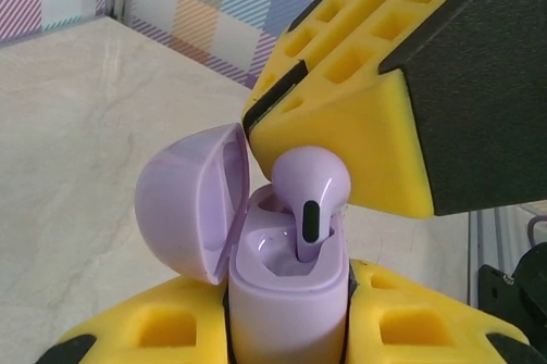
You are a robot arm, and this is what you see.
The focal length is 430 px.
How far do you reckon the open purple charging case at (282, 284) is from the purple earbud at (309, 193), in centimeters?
2.0 cm
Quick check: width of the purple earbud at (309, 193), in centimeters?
1.3 cm
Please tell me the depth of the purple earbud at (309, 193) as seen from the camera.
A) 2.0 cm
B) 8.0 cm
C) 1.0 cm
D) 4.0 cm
B)
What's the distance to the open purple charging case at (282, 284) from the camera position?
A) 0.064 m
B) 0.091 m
A)
